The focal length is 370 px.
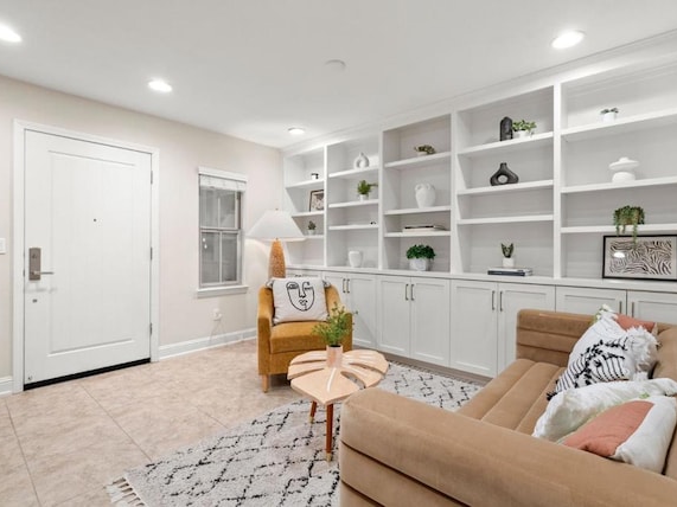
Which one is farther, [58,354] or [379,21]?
[58,354]

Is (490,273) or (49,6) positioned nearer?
(49,6)

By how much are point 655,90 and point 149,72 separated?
3801 mm

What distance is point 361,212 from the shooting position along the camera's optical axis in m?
4.63

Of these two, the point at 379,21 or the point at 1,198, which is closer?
the point at 379,21

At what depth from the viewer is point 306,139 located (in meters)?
4.76

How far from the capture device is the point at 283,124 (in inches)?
165

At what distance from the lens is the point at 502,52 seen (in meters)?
2.60

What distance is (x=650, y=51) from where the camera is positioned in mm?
2435

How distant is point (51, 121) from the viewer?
3.31 metres

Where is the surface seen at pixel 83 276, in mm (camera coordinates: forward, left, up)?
(3493, 2337, -212)

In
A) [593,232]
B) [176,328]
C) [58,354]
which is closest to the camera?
[593,232]

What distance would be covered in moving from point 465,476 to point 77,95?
418 cm

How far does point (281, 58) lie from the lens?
2741 mm

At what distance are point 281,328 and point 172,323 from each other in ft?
5.12

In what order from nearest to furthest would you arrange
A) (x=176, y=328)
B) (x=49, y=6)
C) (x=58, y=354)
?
(x=49, y=6)
(x=58, y=354)
(x=176, y=328)

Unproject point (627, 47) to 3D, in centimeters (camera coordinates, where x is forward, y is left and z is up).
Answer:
(250, -199, 141)

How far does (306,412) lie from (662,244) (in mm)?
2769

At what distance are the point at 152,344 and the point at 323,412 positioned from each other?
2236 millimetres

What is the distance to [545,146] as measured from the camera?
3.12 meters

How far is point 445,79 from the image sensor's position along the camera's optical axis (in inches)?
120

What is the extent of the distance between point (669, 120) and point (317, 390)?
9.64 ft

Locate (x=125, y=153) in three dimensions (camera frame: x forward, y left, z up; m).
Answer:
(3.74, 2.10, 0.99)
